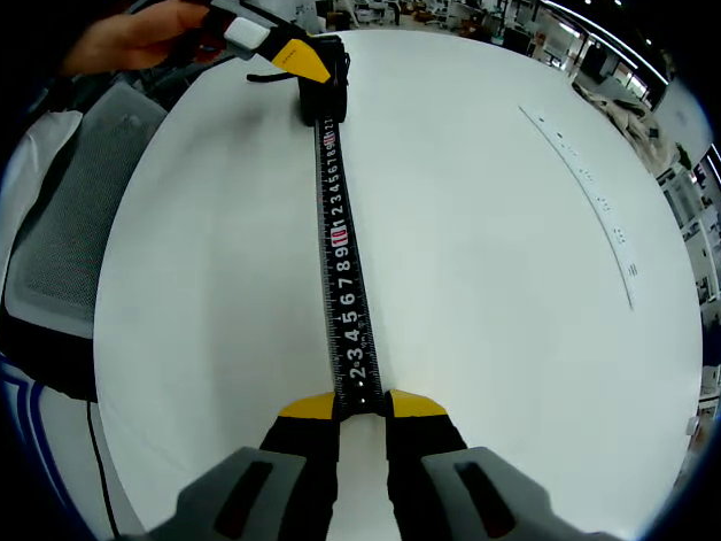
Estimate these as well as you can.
depth of the case at (324,107)
a. 184 mm b. 648 mm c. 345 mm
a
hey which is further back, point (405,179) or the blade at (341,271)
a. point (405,179) b. the blade at (341,271)
a
Given 300 mm, is point (516,147) nearer the camera than that?
a. Yes b. No
a
Find the distance between point (449,309) and the camera.
a. 584 mm b. 1193 mm c. 286 mm d. 140 mm
d
What is the depth value of point (463,79)?
a. 58 mm b. 254 mm c. 28 mm d. 121 mm
b
